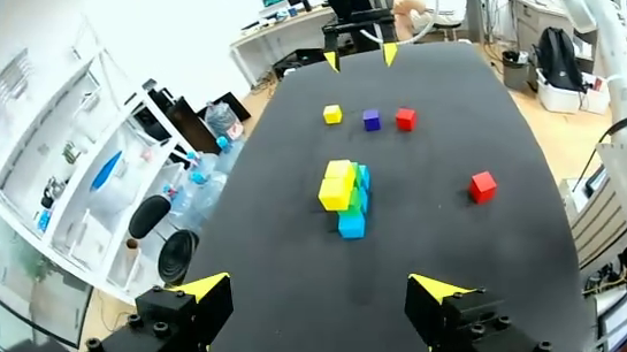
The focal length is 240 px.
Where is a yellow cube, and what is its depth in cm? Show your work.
Location: (335, 190)
Opposite edges: (335, 178), (335, 211)
Size in the image = 211 − 178 = 33 px
Actual size ≈ 4.1 cm
Depth = focal length × actual size ÷ size in the image = 240 × 4.1 ÷ 33 = 29.8 cm
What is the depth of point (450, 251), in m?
0.280
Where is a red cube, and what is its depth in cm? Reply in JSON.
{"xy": [483, 186], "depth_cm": 28.2}
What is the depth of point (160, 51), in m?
1.685
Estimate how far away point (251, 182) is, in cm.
52.1
